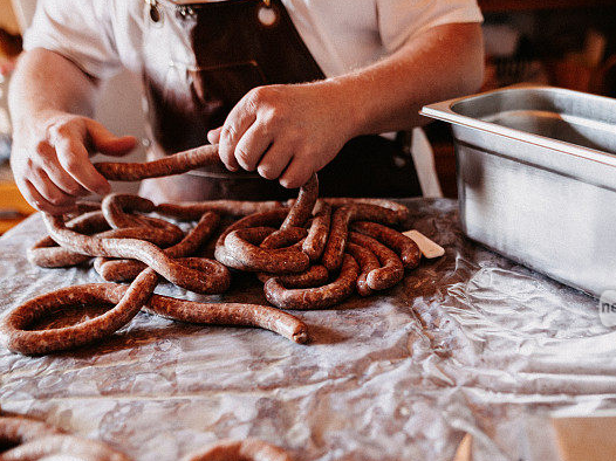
Operator: Which has the larger depth value, the stainless steel tray at column 595, row 184 or the pile of sausages at column 253, row 241?
A) the stainless steel tray
B) the pile of sausages
Robot: B
Operator: Pixel column 376, row 358 closer than 1100 millimetres to the lens?
A) No
B) Yes
Robot: B
Operator: How far do you reckon the stainless steel tray at column 595, row 184 is from the pile of sausages at column 253, row 241?
A) 206 millimetres
B) 332 millimetres
Robot: B
Operator: Find the depth of pixel column 50, row 35.
A) 1318 millimetres
B) 2061 millimetres
C) 843 millimetres
Robot: C
Operator: Where along the depth axis is pixel column 332, row 422, counting from the camera?
A) 216 millimetres
B) 467 millimetres
C) 100 millimetres
Robot: B
Operator: In this image, is pixel column 431, row 76 over 1000 millimetres away from the camera?
A) No
B) Yes
Robot: A
